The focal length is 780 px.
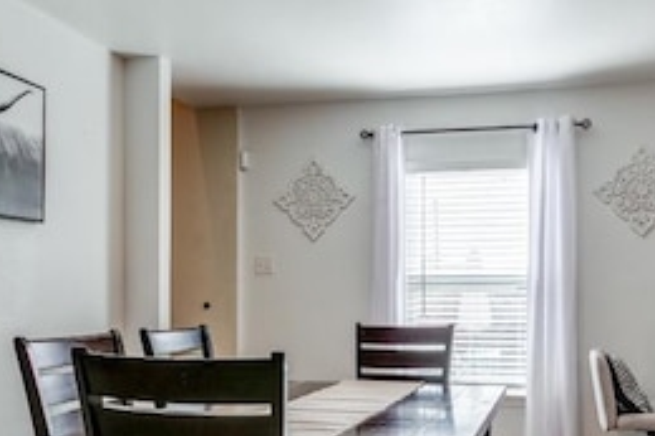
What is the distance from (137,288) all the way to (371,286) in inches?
55.8

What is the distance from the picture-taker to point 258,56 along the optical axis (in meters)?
4.11

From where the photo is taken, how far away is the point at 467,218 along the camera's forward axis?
475 cm

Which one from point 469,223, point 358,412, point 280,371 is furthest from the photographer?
point 469,223

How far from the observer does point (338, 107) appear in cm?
502

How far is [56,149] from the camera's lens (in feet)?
12.0

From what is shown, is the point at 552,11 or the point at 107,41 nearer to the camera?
the point at 552,11

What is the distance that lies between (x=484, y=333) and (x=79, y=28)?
276 centimetres

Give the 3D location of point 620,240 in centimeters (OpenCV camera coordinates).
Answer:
(171, 14, 443)

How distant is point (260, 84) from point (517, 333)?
2.12 metres

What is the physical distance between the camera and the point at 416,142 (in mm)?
4825

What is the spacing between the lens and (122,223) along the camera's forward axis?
13.7 feet

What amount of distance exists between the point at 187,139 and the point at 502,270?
2.20 metres

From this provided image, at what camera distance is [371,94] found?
15.9ft

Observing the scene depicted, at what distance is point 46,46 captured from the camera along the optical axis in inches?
143

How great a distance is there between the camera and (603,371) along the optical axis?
145 inches

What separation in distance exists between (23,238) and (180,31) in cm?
117

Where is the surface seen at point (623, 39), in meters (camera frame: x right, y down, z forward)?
(1.41, -0.84, 3.69)

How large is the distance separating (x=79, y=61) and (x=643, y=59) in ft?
9.19

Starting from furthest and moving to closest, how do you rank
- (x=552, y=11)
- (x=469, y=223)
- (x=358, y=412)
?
(x=469, y=223) → (x=552, y=11) → (x=358, y=412)

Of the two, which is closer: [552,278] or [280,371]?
[280,371]

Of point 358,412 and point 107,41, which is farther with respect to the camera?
point 107,41

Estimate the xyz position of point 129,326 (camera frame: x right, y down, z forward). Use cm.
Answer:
(-101, 57, 413)
